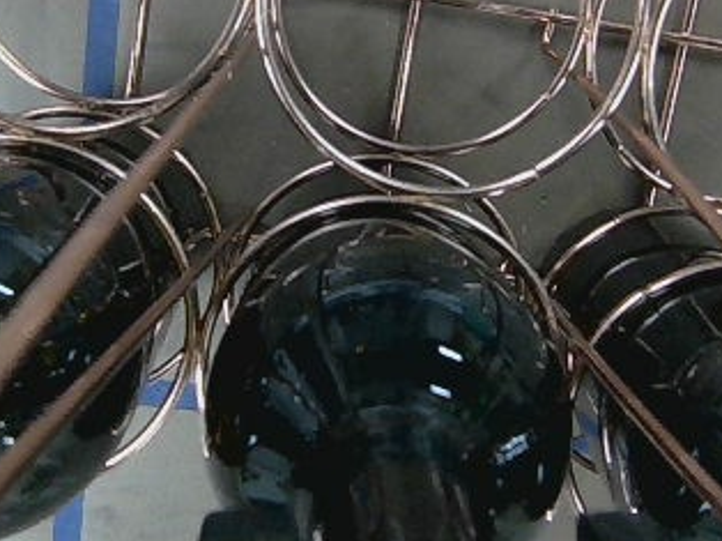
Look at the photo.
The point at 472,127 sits 0.35 m from the camera.
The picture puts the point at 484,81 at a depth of 0.35 m.
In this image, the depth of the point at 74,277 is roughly 0.20 m.
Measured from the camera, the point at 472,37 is 0.34 m away.
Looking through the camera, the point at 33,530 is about 0.39 m away.
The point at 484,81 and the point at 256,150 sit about 0.08 m from each other.
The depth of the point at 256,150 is 0.35 m.
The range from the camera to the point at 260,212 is 0.35 m.
